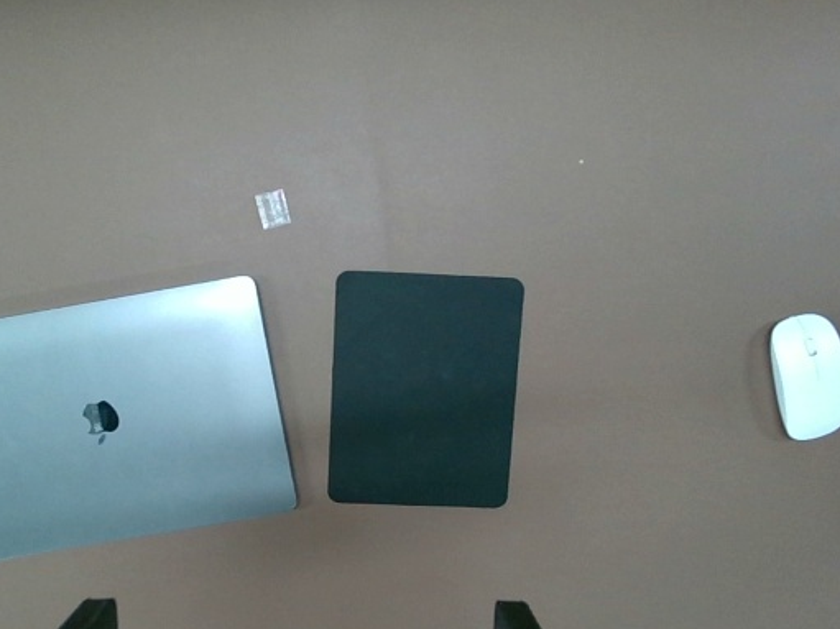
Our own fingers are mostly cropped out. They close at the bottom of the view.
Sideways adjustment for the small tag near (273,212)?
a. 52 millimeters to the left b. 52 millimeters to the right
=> a. 52 millimeters to the left
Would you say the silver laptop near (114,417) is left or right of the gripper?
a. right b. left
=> b. left
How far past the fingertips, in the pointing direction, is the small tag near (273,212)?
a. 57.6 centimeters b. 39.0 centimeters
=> b. 39.0 centimeters
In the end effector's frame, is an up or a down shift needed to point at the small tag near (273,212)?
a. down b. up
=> b. up
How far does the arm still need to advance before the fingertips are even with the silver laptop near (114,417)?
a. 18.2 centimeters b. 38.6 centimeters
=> b. 38.6 centimeters
